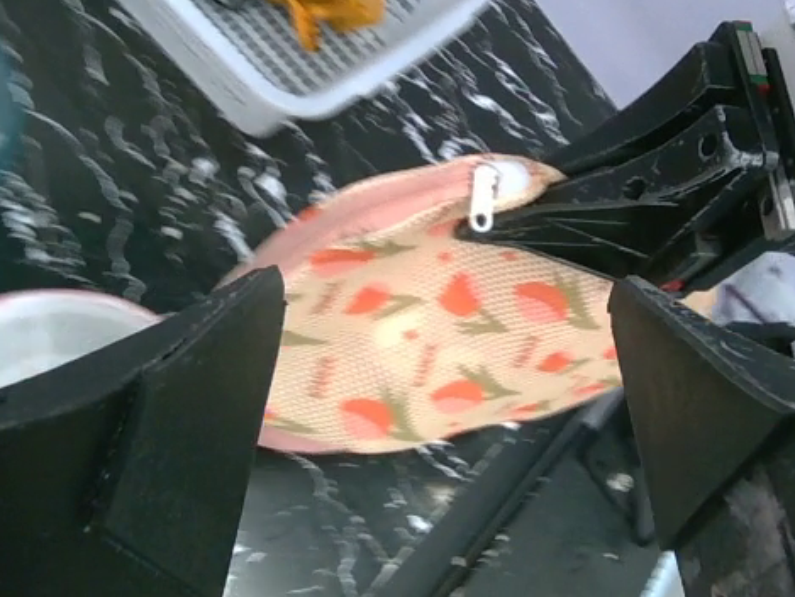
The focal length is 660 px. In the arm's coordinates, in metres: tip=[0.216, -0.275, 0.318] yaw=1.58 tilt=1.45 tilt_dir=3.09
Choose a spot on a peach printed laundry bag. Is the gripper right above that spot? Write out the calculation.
Peach printed laundry bag: pixel (426, 336)
Spot straight below the gripper: (185, 486)
Error right in the picture ≈ 0.063 m
Error up in the picture ≈ 0.045 m
Picture right, in the arm's axes = (cos(yaw), sin(yaw)) = (cos(1.58), sin(1.58)) = (-0.009, 1.000)
Picture up, in the arm's axes = (-sin(yaw), cos(yaw)) = (-1.000, -0.009)
Move = error right × picture right + error up × picture up = 0.063 × (-0.009, 1.000) + 0.045 × (-1.000, -0.009) = (-0.046, 0.063) m
Goal = tip + move = (0.216, -0.275) + (-0.046, 0.063) = (0.170, -0.212) m
Length of the move = √((-0.046)² + 0.063²) = 0.078 m
Lined up (within 0.02 m)? 0.078 ≥ 0.02, so no
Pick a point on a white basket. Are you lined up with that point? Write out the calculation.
White basket: pixel (256, 78)
Spot straight below the gripper: (185, 486)
Error right in the picture ≈ -0.026 m (measured parallel to the ground, though from here the point appears right of the landing spot)
Error up in the picture ≈ 0.207 m
Picture right, in the arm's axes = (cos(yaw), sin(yaw)) = (cos(1.58), sin(1.58)) = (-0.009, 1.000)
Picture up, in the arm's axes = (-sin(yaw), cos(yaw)) = (-1.000, -0.009)
Move = error right × picture right + error up × picture up = -0.026 × (-0.009, 1.000) + 0.207 × (-1.000, -0.009) = (-0.207, -0.028) m
Goal = tip + move = (0.216, -0.275) + (-0.207, -0.028) = (0.009, -0.303) m
Length of the move = √((-0.207)² + (-0.028)²) = 0.209 m
Lined up (within 0.02 m)? 0.209 ≥ 0.02, so no
